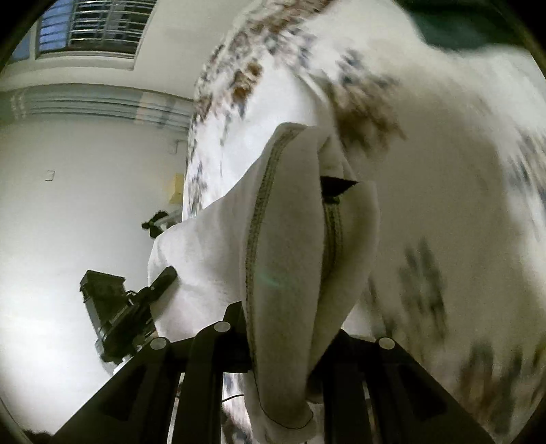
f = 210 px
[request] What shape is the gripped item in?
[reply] Bunched and folded, with draping ends
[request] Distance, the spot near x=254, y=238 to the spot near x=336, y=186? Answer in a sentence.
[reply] I'd say 4.2 cm.
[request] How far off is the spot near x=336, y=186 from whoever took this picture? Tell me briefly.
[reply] About 8.5 cm from the camera.
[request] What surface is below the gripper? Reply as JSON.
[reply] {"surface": "pale fabric with a leaf-like print"}
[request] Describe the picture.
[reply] A dark gripper holds a bunched off-white cloth with a greyish edge band above a pale fabric with a leaf-like print, in what looks like a room.
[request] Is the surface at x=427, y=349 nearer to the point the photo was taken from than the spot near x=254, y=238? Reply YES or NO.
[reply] NO
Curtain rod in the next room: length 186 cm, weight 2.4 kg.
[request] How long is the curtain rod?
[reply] The curtain rod is 186 cm long.
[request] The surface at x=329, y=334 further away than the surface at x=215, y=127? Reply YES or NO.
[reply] NO
